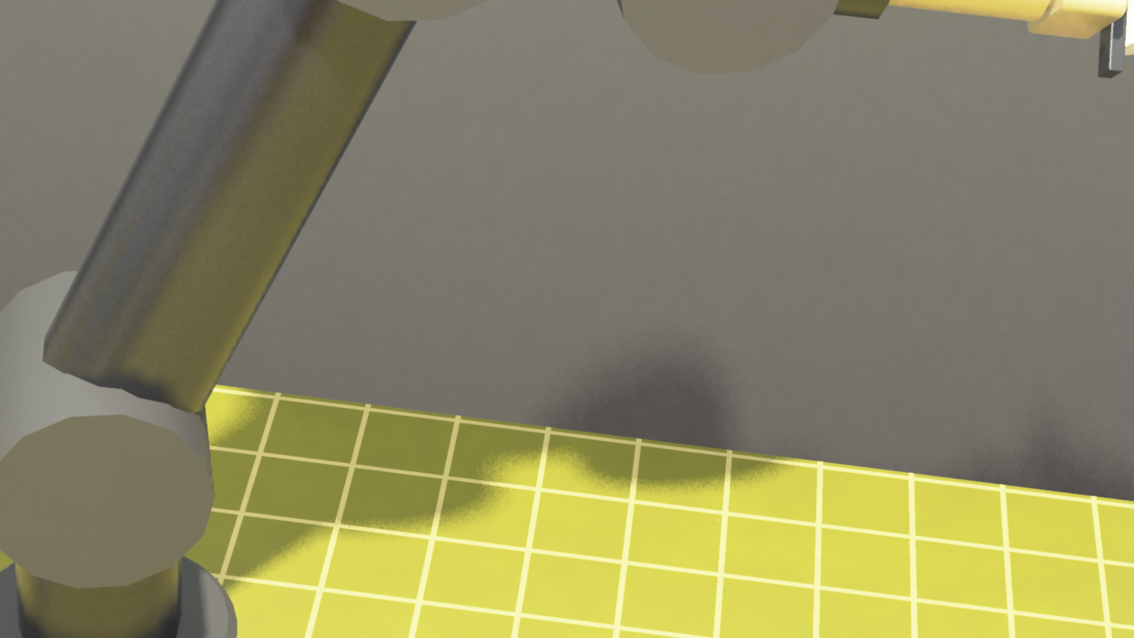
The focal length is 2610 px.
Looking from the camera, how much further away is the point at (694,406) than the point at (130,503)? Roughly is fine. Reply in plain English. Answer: The camera's distance to the point at (694,406) is greater than its distance to the point at (130,503) by 0.5 metres.
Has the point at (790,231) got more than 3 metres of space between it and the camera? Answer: no
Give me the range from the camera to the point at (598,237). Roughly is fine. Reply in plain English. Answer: Judging by eye, the point at (598,237) is 1.5 metres from the camera.
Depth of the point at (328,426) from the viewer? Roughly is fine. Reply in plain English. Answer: The point at (328,426) has a depth from the camera of 1.3 metres.
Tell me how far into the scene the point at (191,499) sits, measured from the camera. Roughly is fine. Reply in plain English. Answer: The camera is separated from the point at (191,499) by 1.0 metres.
